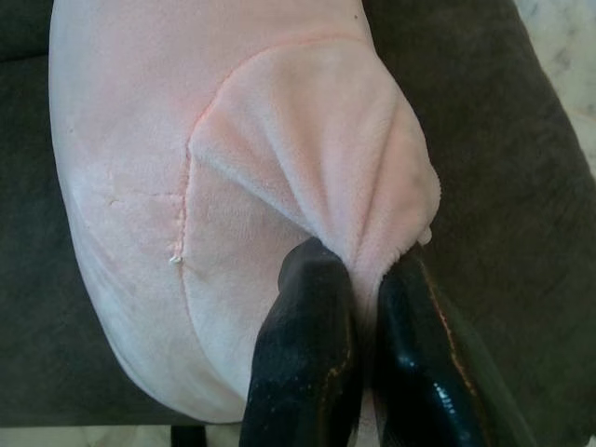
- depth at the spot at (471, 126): 10.8 inches
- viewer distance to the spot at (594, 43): 35.3 inches
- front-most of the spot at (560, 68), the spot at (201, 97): the spot at (201, 97)
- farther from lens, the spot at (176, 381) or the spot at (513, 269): the spot at (513, 269)
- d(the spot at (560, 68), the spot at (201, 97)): 42.2 inches
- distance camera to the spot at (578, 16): 36.1 inches
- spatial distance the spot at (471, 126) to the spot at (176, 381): 10.0 inches
